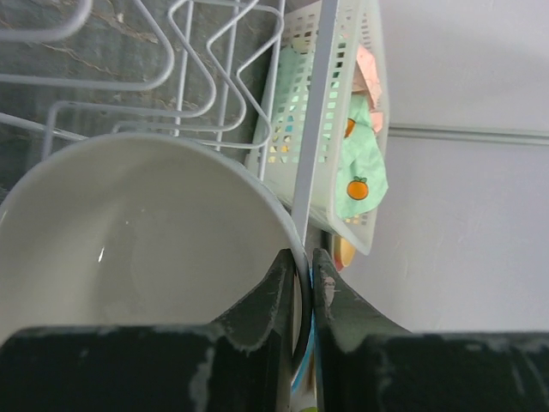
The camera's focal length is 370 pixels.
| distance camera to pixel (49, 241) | 0.15 metres |
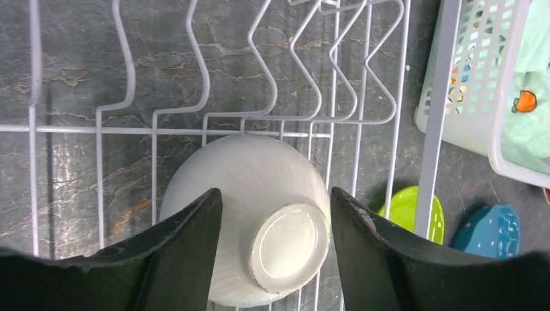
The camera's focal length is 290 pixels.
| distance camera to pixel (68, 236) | 0.19 metres |
